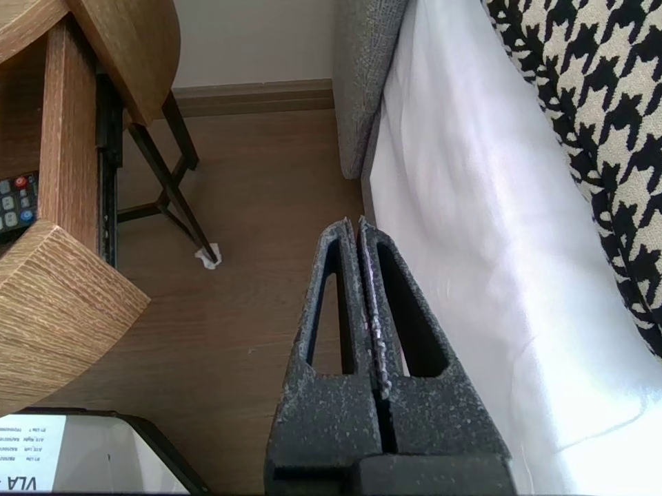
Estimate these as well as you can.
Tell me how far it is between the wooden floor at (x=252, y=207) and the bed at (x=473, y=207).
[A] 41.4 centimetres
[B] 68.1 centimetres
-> B
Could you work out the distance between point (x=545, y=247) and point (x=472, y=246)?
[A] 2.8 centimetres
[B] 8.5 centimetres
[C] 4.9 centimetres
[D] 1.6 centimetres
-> C
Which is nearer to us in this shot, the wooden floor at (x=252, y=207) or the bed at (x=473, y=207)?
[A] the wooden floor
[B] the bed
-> B
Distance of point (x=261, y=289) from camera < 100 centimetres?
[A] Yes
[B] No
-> A
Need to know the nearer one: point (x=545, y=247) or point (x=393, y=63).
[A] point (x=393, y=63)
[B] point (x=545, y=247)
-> B
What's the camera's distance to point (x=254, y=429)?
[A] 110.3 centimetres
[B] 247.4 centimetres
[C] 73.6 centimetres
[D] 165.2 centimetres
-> C
